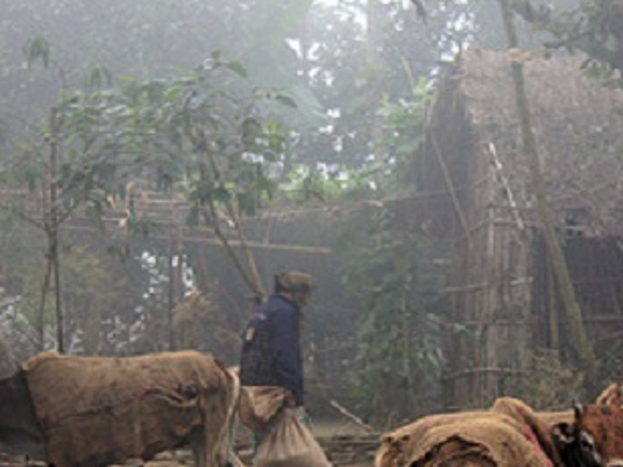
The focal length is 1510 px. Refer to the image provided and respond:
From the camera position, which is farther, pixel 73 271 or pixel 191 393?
pixel 73 271

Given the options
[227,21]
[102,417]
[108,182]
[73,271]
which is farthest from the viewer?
[227,21]

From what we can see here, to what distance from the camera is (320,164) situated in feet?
96.9

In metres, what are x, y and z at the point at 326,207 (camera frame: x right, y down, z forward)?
(0.22, -0.38, 21.94)

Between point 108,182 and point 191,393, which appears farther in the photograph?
point 108,182

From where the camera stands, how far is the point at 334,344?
78.1 feet

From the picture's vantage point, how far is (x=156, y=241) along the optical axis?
22722mm

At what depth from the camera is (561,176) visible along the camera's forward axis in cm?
1854

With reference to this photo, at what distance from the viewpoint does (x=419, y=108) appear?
2322 cm

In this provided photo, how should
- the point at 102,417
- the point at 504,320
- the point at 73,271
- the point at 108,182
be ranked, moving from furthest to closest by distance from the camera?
the point at 73,271, the point at 504,320, the point at 108,182, the point at 102,417

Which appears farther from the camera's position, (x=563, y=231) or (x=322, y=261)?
(x=322, y=261)

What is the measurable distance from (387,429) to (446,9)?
44.1 feet

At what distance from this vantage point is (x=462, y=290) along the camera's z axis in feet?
67.9

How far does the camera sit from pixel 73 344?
72.2 ft

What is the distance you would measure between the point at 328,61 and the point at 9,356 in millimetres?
13513

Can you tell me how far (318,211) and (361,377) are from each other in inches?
145

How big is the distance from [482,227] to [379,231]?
2.05 metres

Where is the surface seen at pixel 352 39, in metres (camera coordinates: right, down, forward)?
(1.04, -4.82, 37.83)

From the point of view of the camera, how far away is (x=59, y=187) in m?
14.5

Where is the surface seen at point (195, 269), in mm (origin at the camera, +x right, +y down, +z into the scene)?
(-1719, 542, 22565)

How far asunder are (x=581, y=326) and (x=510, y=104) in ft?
12.9

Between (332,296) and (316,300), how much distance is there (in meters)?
0.27

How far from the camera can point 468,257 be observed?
67.7 feet
